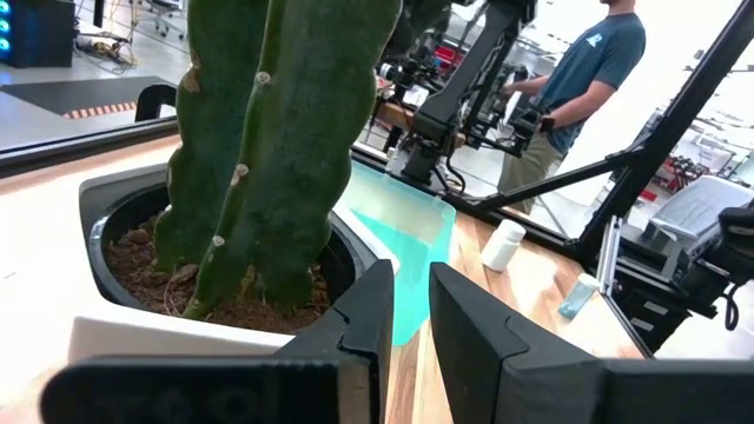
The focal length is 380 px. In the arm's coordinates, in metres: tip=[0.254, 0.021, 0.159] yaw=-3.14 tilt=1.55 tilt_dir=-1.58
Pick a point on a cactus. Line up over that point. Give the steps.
Cactus: pixel (280, 181)
Going straight down, the gripper lands: below the picture
Offset right in the picture ≈ -0.051 m
Offset up in the picture ≈ 0.043 m
Picture right, in the arm's axes = (cos(yaw), sin(yaw)) = (cos(-3.14), sin(-3.14)) = (-1.000, -0.002)
Picture up, in the arm's axes = (-sin(yaw), cos(yaw)) = (0.002, -1.000)
Move = offset right × picture right + offset up × picture up = -0.051 × (-1.000, -0.002) + 0.043 × (0.002, -1.000) = (0.051, -0.043) m
New position = tip + move = (0.254, 0.021) + (0.051, -0.043) = (0.305, -0.022) m
Length of the move = √(0.051² + (-0.043)²) = 0.067 m
Lined up already (within 0.02 m)? 0.067 ≥ 0.02, so no
